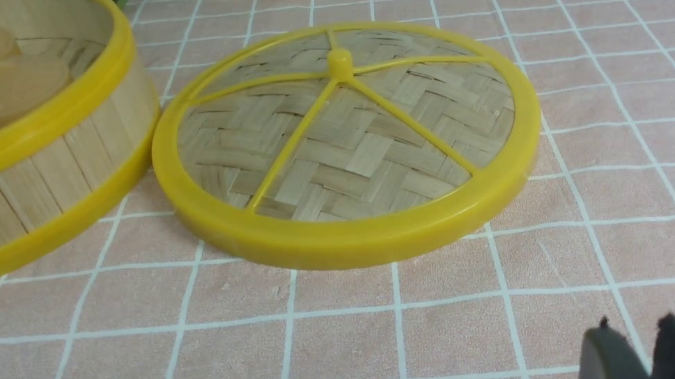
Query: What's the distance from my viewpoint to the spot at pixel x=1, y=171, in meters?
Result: 0.311 m
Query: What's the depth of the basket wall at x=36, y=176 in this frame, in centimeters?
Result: 32.5 cm
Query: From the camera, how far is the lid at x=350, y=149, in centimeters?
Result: 33.1 cm
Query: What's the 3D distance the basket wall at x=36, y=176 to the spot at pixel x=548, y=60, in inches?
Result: 12.4 in
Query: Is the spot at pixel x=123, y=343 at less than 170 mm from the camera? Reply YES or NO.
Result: NO
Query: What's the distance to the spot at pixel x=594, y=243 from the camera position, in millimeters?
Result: 294 mm
